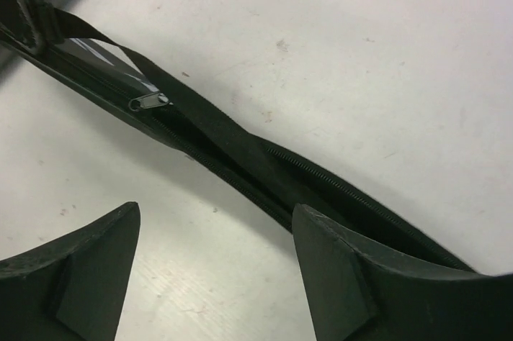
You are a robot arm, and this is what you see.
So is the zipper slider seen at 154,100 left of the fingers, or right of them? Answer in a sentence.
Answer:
Horizontally, the zipper slider seen at 154,100 is offset from the gripper to the left.
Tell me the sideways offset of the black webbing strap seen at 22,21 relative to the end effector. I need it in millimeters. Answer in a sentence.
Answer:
Laterally, the black webbing strap seen at 22,21 lies away from the gripper tips by 116 millimeters to the left.
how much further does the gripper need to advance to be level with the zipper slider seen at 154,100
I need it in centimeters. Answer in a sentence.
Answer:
The approach-axis offset between the TCP and the zipper slider seen at 154,100 is 9.1 centimeters.
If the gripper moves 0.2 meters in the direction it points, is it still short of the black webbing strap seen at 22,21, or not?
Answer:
nope
